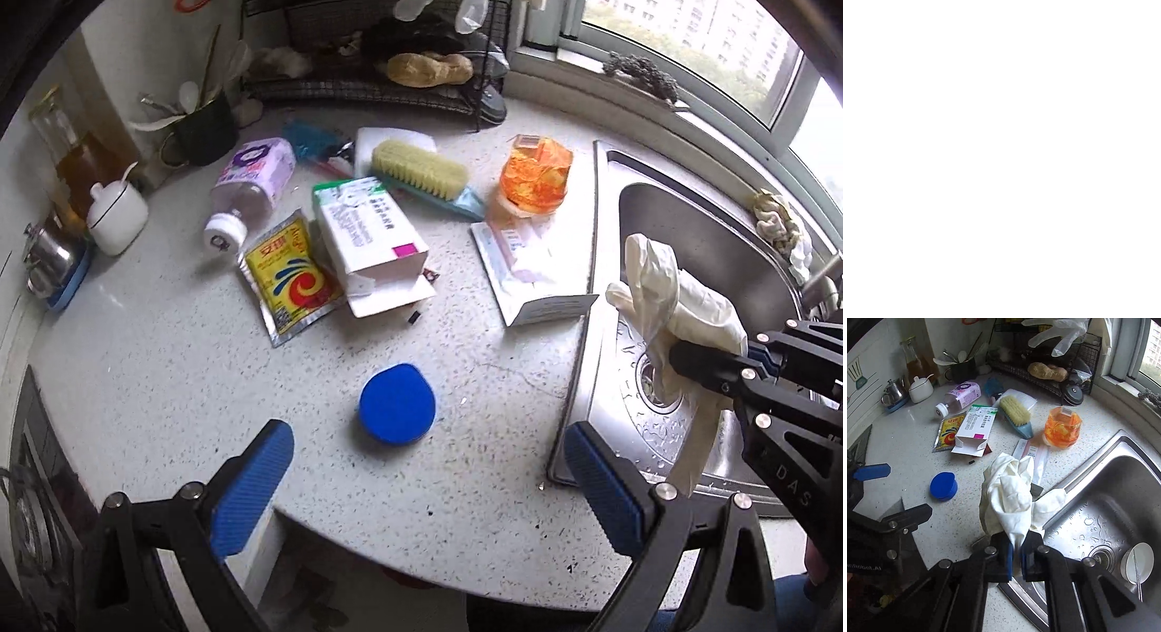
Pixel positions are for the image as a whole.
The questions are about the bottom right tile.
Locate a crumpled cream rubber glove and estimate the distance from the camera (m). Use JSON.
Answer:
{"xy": [1012, 497], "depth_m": 0.093}

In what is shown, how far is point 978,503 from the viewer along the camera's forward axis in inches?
8.28

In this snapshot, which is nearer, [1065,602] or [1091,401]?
[1065,602]

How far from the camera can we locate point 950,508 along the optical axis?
0.210m

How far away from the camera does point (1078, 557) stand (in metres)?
0.305

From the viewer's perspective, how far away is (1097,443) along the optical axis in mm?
246

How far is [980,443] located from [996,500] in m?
0.161

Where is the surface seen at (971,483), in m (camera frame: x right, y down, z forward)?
(-0.051, 0.013, 0.227)

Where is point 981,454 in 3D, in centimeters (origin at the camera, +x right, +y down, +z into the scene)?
(-3.8, -3.4, 23.9)

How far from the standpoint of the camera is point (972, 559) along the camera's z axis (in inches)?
2.57

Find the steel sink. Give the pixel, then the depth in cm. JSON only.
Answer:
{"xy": [1135, 487], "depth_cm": 26.0}

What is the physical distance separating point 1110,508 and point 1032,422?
0.337m

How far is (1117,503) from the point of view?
334 millimetres

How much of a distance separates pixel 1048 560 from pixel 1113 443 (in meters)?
0.288

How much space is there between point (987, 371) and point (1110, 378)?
0.415 meters

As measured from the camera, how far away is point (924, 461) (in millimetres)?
265

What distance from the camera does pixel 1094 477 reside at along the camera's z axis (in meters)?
0.217

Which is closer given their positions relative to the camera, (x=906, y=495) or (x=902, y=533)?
(x=902, y=533)

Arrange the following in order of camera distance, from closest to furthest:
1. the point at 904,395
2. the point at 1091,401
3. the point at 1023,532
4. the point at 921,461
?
the point at 1023,532
the point at 921,461
the point at 1091,401
the point at 904,395
